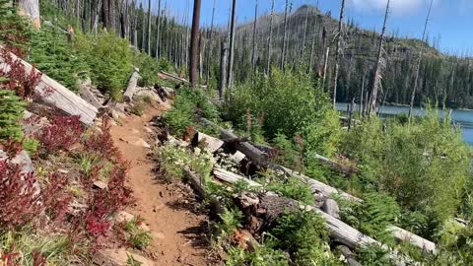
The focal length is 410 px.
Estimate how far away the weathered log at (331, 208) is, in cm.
615.4
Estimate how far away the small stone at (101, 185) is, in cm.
499.2
